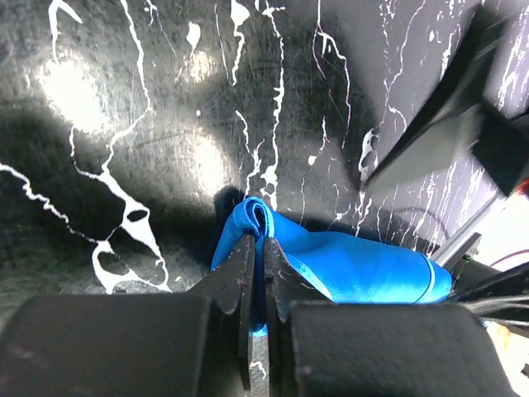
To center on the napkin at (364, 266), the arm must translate right.
